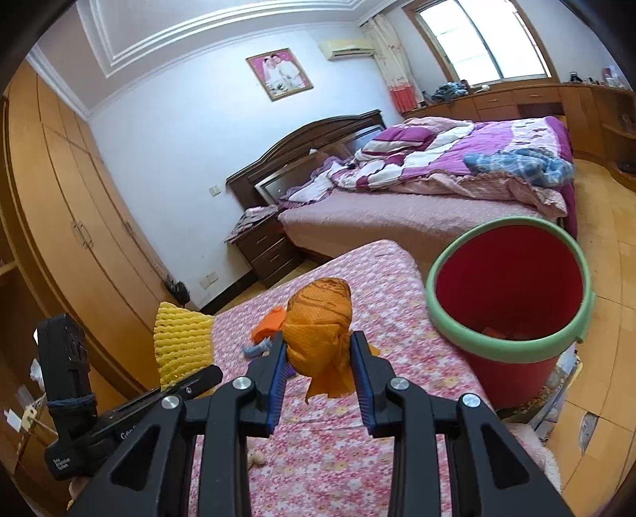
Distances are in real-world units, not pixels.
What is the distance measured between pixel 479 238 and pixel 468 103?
292.8cm

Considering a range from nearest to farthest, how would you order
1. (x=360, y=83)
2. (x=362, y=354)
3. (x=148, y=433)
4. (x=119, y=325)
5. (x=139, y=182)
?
1. (x=148, y=433)
2. (x=362, y=354)
3. (x=119, y=325)
4. (x=139, y=182)
5. (x=360, y=83)

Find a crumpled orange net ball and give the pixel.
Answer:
[320,330]

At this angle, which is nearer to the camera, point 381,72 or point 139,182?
point 139,182

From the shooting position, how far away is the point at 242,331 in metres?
0.502

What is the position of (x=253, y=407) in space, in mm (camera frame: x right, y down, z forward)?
(-22, 44, 72)

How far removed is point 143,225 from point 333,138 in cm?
213.1

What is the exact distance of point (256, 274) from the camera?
79.45 inches

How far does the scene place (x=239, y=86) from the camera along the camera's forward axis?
1.837m

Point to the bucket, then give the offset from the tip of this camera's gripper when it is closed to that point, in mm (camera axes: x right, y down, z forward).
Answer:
[509,286], offset (340, -18, 211)

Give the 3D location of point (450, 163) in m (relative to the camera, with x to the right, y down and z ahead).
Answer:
(0.521, -0.446, 0.790)

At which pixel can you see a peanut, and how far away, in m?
[256, 459], 0.218 m

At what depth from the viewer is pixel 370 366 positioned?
0.294ft

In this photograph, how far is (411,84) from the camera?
243.0cm

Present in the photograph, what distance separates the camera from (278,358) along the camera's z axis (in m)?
0.097

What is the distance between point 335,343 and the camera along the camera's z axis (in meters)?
0.110

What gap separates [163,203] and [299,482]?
2.299 meters

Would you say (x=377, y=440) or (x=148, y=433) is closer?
(x=148, y=433)

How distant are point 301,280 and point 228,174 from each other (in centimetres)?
193.9

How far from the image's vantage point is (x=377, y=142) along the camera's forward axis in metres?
1.618
